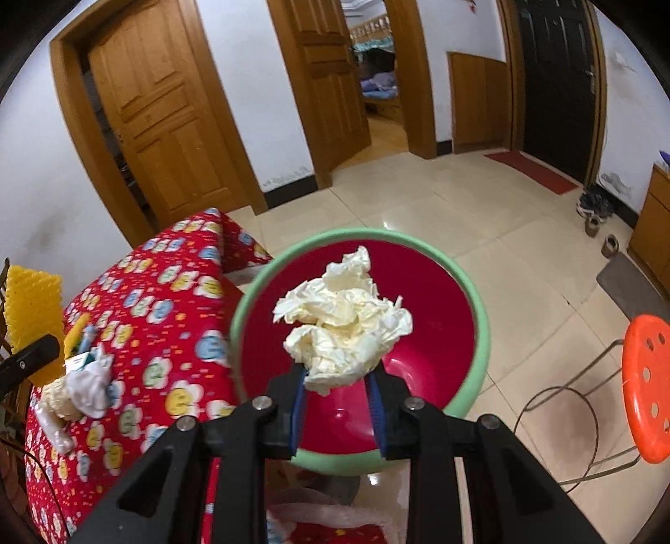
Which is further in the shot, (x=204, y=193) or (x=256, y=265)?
(x=204, y=193)

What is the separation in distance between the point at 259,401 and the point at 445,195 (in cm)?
151.9

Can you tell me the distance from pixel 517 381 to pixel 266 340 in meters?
0.711

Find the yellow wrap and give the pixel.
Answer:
(34,305)

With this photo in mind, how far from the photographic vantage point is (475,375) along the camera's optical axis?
0.148 m

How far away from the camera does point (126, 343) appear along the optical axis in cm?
22.6

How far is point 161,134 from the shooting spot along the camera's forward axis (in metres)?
1.165

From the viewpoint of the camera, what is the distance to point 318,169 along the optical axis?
4.954ft

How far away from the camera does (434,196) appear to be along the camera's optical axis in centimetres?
132.8

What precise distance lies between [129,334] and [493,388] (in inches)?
32.26

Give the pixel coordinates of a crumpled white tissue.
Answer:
(341, 331)

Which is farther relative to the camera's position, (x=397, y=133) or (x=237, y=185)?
(x=397, y=133)

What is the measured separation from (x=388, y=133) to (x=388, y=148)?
22.61 inches

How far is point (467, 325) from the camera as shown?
0.202 metres

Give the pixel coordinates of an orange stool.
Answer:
(647,385)

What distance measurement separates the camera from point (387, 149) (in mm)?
1972

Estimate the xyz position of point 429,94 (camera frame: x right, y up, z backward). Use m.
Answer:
(0.665, 1.384, -1.329)

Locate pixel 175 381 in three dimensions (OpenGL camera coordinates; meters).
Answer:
(-0.139, -0.079, -0.181)

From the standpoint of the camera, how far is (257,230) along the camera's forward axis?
1427mm

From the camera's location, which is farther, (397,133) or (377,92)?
(377,92)
